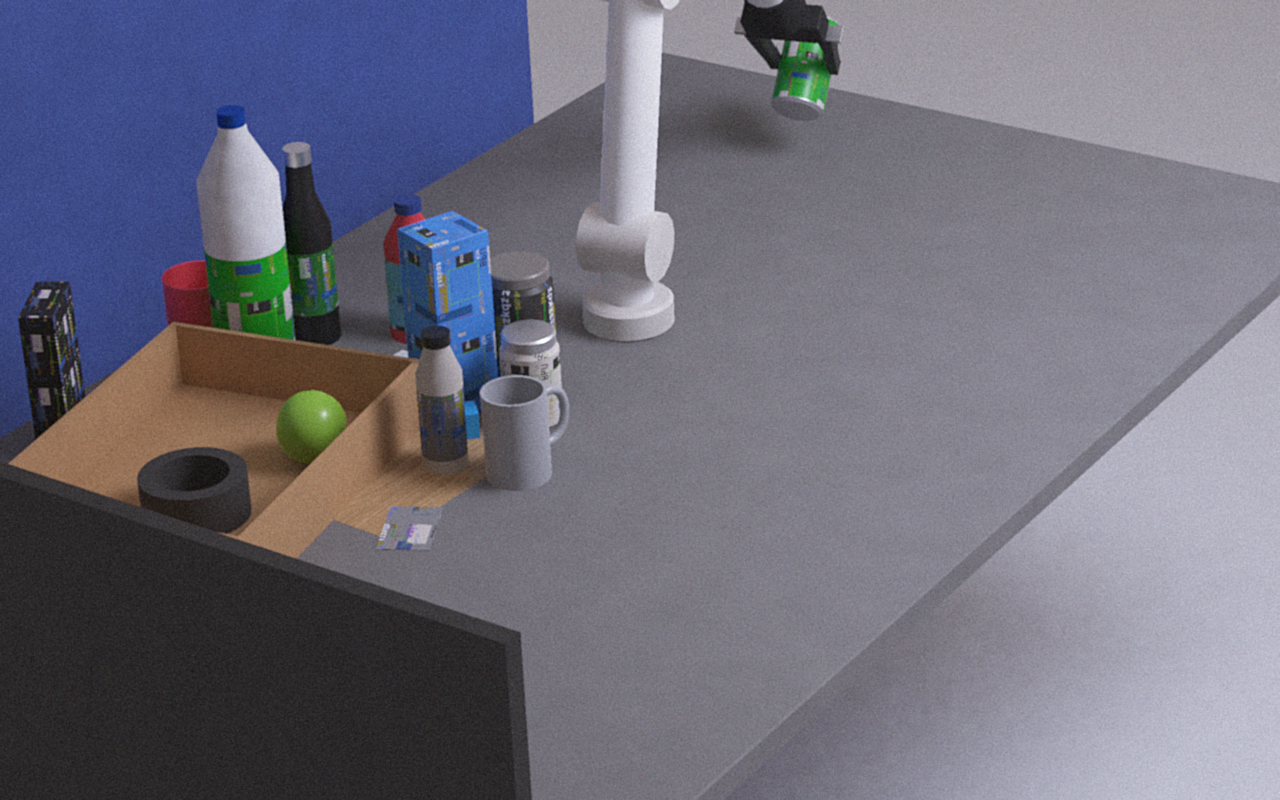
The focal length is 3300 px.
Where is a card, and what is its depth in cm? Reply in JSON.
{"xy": [409, 528], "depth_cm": 331.6}
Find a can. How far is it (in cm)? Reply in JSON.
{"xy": [801, 81], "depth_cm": 403.5}
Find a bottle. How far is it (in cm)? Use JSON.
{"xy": [244, 233], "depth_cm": 351.9}
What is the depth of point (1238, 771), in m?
4.22
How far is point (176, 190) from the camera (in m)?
4.02
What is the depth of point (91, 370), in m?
3.97
